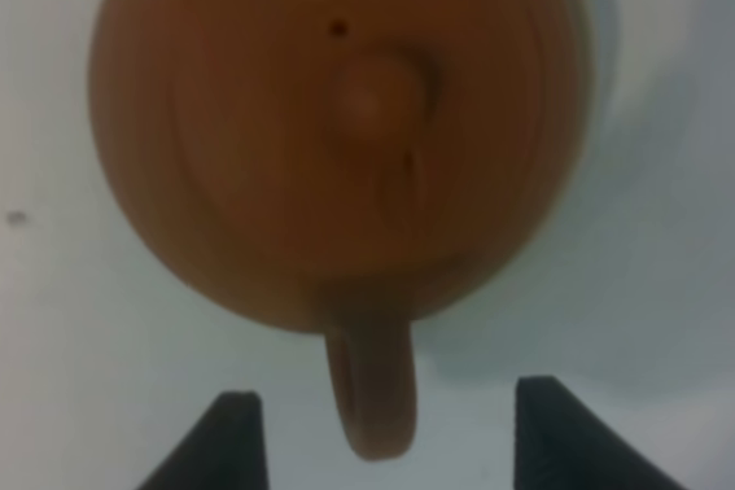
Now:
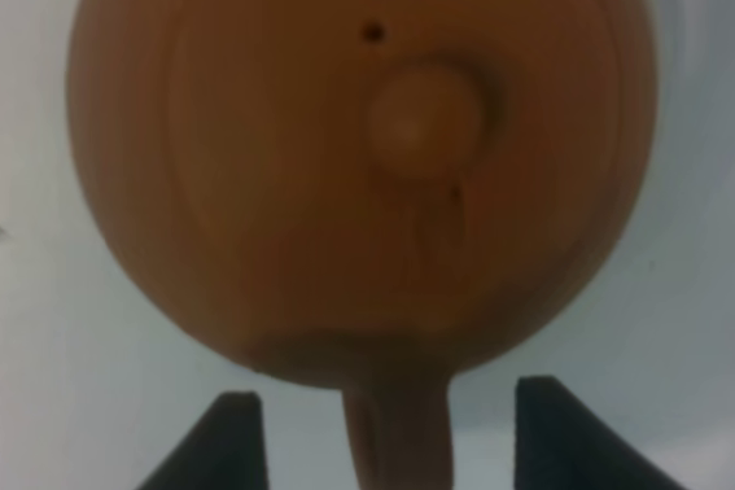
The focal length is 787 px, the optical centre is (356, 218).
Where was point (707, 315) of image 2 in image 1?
[654, 279]
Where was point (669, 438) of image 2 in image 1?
[625, 392]
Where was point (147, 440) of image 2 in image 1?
[156, 402]
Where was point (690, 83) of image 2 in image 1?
[630, 72]
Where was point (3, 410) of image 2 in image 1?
[26, 377]
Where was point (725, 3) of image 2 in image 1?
[657, 0]
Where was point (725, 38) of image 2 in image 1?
[659, 31]
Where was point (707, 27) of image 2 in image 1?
[642, 22]
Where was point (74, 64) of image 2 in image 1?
[89, 63]
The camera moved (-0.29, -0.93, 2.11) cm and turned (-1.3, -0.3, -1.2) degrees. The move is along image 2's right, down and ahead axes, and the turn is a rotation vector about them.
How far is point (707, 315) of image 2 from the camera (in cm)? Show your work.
Match in image 1: (654, 279)
Lens distortion: small
Corrected for the turn = (654, 279) rotated by (1.3, 0.3, 1.2) degrees = (657, 267)
Shift in x = 657 - 707 = -50 px
Pixels from centre = 657 - 356 = 301 px
Depth = (focal length * move right - pixels from centre * move ahead) / shift = (787 * (-0.29) - 301 * 2.11) / (-50) = (-228.23 - 635.11) / (-50) = -863.34 / (-50) = 17.3 cm
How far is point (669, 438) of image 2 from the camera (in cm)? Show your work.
Match in image 1: (625, 392)
Lens distortion: small
Corrected for the turn = (625, 392) rotated by (1.3, 0.3, 1.2) degrees = (625, 379)
Shift in y = 379 - 438 = -59 px
Pixels from centre = 379 - 218 = 161 px
Depth = (focal length * move down - pixels from centre * move ahead) / shift = (787 * (-0.93) - 161 * 2.11) / (-59) = (-731.91 - 339.71) / (-59) = -1071.62 / (-59) = 18.2 cm
